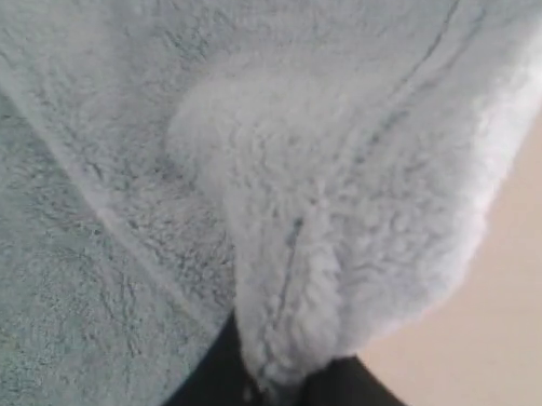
left or right from the fingertips to the towel at pixel (x=152, y=88):
Left.
the towel at pixel (x=152, y=88) depth along approach from the gripper tips:
3.6 cm.
the towel at pixel (x=152, y=88) vertical misalignment, end effector frame:
4.9 cm up.
